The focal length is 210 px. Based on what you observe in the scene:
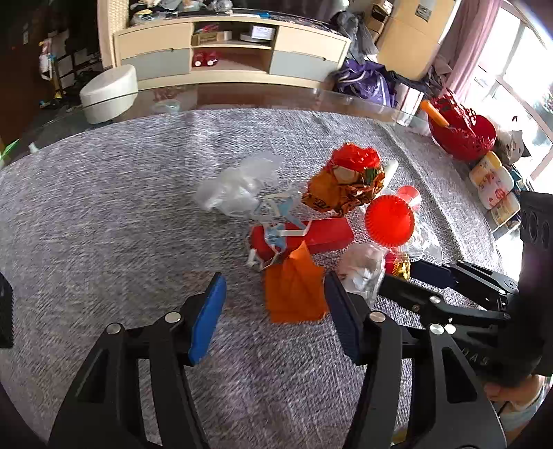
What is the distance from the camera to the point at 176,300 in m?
0.126

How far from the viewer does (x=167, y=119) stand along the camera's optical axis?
0.736 ft

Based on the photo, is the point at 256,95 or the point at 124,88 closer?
the point at 256,95

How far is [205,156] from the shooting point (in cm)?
20.0

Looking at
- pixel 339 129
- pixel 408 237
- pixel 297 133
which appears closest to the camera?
pixel 408 237

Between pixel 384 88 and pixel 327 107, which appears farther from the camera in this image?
pixel 384 88

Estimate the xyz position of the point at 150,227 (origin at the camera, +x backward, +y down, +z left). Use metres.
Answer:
(-0.150, 0.004, 0.103)

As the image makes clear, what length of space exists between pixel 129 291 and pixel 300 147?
0.733 ft

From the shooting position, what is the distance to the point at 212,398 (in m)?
0.096

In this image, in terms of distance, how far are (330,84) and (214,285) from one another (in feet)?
5.219

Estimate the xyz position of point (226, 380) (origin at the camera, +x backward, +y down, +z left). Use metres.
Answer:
(-0.105, 0.100, 0.032)

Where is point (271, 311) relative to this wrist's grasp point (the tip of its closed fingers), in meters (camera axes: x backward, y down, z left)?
(-0.003, 0.025, 0.004)

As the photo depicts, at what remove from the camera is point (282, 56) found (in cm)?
103.1

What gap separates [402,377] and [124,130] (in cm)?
39.9

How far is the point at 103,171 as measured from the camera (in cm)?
16.6

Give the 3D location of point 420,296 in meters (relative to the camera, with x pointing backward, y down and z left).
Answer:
(-0.110, 0.049, -0.093)

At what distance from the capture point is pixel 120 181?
0.165 metres

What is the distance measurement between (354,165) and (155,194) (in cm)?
16.3

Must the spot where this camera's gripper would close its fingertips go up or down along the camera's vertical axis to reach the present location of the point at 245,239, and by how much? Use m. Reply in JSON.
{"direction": "up", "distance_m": 0.021}

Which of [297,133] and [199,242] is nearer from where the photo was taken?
[199,242]

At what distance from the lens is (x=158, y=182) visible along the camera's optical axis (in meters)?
0.173

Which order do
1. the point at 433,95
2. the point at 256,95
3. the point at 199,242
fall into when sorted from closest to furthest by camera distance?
the point at 199,242, the point at 256,95, the point at 433,95

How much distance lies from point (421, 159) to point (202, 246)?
377 mm

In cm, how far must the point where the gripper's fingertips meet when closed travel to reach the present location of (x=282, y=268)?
0.7

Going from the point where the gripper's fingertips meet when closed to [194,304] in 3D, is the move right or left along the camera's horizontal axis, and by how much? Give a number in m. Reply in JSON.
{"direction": "left", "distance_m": 0.036}

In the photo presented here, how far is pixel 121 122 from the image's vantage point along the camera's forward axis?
0.690ft

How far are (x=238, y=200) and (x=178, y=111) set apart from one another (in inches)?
8.11
